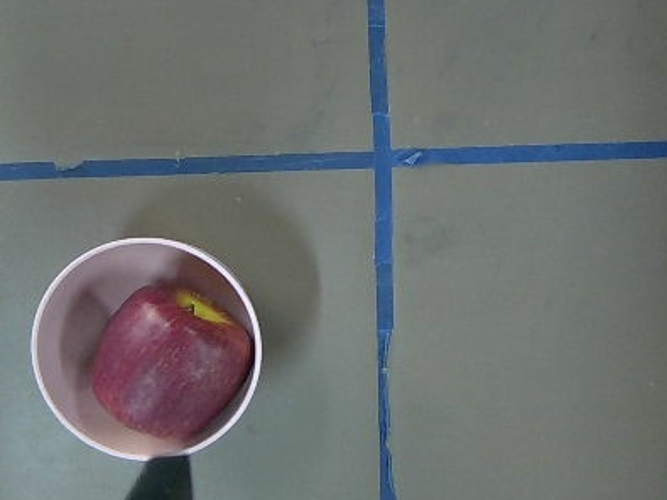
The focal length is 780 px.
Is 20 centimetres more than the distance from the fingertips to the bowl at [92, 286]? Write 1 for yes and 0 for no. 0
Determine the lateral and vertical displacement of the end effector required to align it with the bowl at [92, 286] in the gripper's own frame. 17.0 centimetres left; 2.7 centimetres down
